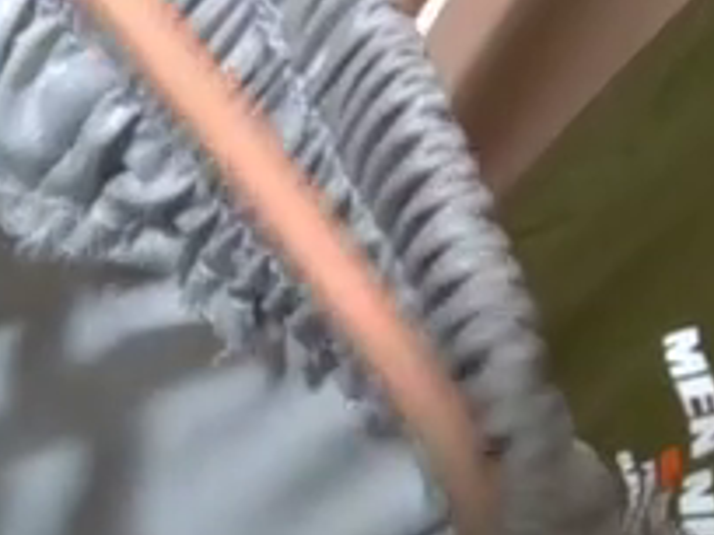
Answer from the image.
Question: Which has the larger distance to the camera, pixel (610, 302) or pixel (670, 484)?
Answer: Pixel (610, 302).

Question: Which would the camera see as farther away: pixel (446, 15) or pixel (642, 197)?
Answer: Pixel (446, 15).

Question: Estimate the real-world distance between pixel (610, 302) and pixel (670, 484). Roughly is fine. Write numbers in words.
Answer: One hundred five millimetres.

